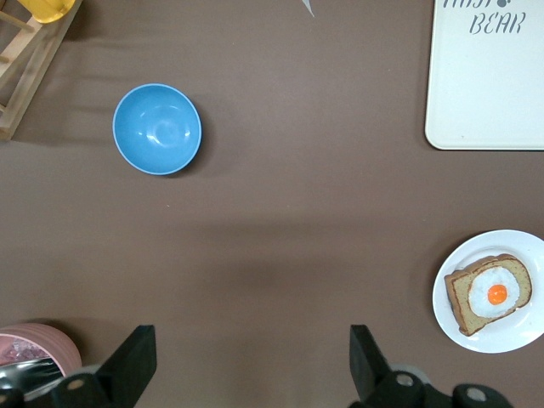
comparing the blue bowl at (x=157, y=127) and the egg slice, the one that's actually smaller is the egg slice.
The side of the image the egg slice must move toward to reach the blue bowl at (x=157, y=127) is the left.
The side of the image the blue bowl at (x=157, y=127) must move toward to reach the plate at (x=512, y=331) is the right.
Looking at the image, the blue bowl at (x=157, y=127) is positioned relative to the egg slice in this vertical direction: up.
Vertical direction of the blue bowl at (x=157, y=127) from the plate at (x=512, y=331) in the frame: up
